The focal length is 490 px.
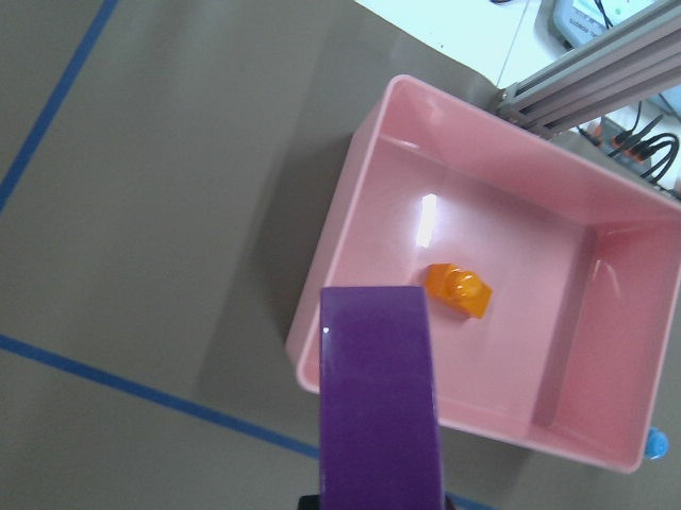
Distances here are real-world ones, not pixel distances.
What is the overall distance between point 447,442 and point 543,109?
33.7 centimetres

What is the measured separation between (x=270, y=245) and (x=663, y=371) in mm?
477

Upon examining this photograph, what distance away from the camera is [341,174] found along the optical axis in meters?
0.465

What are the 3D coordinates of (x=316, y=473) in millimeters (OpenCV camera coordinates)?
(-22, 193, 443)

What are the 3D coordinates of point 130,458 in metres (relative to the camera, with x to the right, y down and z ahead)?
(-0.170, 0.163, 0.400)

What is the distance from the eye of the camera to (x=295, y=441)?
44.1 cm

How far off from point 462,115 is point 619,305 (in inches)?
10.30

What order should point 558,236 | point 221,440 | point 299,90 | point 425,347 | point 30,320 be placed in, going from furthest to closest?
1. point 558,236
2. point 299,90
3. point 221,440
4. point 30,320
5. point 425,347

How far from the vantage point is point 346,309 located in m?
0.141

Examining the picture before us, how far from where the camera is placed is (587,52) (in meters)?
0.407

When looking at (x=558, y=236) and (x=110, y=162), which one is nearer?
(x=110, y=162)

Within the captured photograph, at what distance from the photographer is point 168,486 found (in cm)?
40.7

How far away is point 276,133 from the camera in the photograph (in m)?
0.450

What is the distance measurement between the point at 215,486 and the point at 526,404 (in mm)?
315

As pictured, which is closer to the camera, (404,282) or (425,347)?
(425,347)

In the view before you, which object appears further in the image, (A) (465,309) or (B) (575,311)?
(B) (575,311)

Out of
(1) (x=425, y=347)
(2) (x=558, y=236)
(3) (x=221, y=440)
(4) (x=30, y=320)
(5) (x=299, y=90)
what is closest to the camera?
(1) (x=425, y=347)

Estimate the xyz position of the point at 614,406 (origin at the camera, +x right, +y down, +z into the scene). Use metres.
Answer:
(0.257, 0.140, 0.464)

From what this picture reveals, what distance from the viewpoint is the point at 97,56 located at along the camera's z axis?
40.8 centimetres

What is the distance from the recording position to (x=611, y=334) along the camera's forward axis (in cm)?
49.4

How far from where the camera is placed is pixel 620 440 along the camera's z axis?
17.56 inches

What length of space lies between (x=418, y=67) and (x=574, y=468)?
45.2 centimetres

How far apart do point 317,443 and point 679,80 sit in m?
0.418
